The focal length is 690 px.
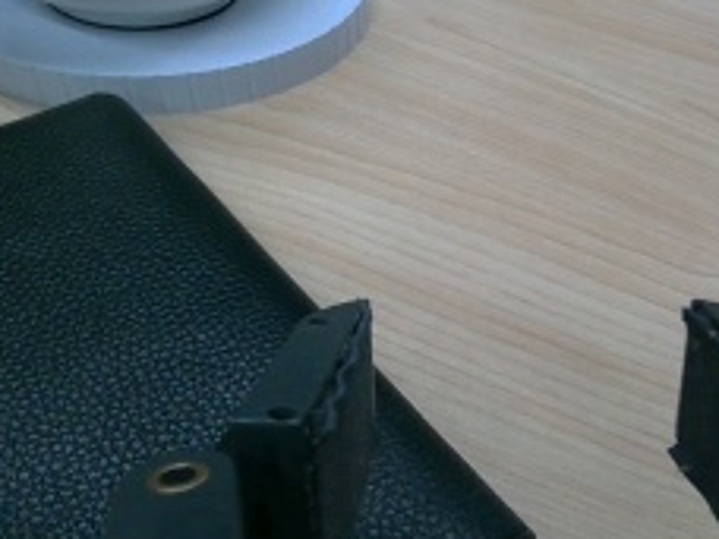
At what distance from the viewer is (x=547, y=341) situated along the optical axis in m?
0.182

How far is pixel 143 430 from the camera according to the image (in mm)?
150

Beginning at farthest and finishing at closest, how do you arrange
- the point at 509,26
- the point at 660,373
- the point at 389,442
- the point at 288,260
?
the point at 509,26 > the point at 288,260 > the point at 660,373 > the point at 389,442

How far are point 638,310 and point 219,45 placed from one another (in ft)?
0.568

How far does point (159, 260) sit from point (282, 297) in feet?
0.109

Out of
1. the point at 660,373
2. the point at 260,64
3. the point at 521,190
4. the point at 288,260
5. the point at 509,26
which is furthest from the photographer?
the point at 509,26

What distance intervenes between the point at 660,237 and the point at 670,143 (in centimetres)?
5.4

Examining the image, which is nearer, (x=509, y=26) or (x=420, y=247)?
(x=420, y=247)

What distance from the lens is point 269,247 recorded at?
0.209 meters

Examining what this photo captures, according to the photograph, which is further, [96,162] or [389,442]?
[96,162]

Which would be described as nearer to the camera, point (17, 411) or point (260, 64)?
point (17, 411)

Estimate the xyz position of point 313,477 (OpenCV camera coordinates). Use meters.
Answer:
(-0.005, 0.022, 0.073)

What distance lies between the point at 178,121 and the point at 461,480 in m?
0.168

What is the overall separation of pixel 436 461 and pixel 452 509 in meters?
0.011

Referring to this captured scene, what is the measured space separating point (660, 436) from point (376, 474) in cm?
7.4

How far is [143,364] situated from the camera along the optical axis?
0.161 m

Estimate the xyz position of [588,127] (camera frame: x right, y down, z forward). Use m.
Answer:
(0.087, -0.054, 0.252)

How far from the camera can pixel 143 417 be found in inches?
5.99

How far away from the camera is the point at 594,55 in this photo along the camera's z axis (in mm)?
289

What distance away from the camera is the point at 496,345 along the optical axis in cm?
18.2

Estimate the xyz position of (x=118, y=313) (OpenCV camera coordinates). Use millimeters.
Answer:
(-55, 11, 171)

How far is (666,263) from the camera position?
0.665 ft

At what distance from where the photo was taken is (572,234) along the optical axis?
212 millimetres
